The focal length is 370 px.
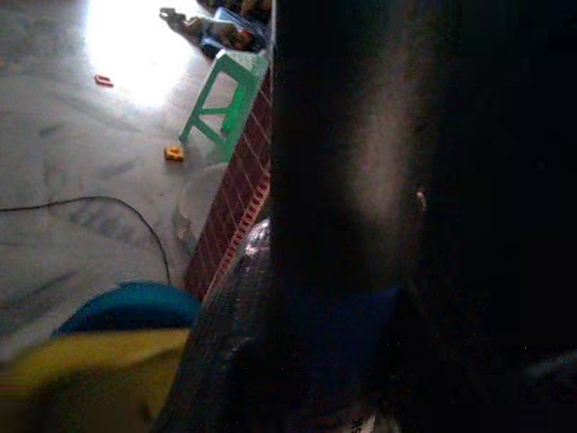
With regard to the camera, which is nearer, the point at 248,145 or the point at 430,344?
the point at 430,344

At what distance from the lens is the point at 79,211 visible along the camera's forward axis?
3.381 feet

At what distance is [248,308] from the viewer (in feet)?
0.20

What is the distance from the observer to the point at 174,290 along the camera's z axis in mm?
722

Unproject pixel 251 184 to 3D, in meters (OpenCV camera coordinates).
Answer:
(-0.071, -0.053, 0.725)

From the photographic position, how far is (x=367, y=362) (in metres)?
0.06

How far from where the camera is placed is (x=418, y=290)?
0.06m

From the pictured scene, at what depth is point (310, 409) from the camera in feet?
0.20

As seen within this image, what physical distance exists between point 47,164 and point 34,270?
0.39 metres

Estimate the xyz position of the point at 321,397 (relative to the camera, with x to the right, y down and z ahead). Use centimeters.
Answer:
(0.6, 3.1, 6.1)

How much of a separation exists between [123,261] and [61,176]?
0.36 metres

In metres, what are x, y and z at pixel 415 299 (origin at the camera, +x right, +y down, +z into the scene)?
(0.021, 0.014, 0.060)

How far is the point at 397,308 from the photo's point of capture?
62 mm

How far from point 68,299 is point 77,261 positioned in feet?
0.35

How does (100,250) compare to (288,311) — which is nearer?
(288,311)

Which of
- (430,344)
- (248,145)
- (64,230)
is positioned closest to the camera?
(430,344)

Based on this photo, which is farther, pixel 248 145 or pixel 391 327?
pixel 248 145

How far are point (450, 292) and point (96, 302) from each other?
0.71 metres

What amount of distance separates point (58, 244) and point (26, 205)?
0.16m

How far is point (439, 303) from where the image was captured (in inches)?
2.35

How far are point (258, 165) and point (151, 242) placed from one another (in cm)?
51.5

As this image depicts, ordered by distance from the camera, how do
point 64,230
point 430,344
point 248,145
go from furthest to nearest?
1. point 64,230
2. point 248,145
3. point 430,344

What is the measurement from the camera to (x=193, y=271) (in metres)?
0.96
